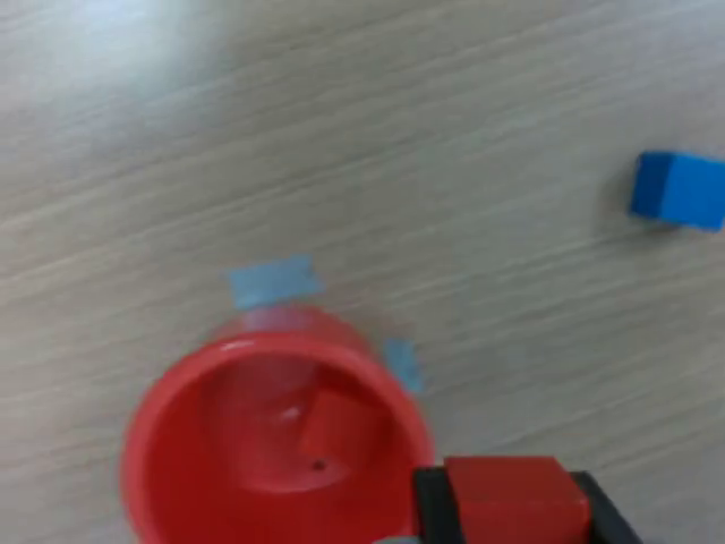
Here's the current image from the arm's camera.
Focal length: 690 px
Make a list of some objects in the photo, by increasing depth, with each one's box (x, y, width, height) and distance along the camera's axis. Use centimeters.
- blue cube: [631, 152, 94, 79]; 25.1 cm
- blue tape piece: [229, 255, 95, 54]; 27.5 cm
- red cup: [121, 306, 313, 238]; 28.1 cm
- blue tape piece: [384, 339, 40, 54]; 28.4 cm

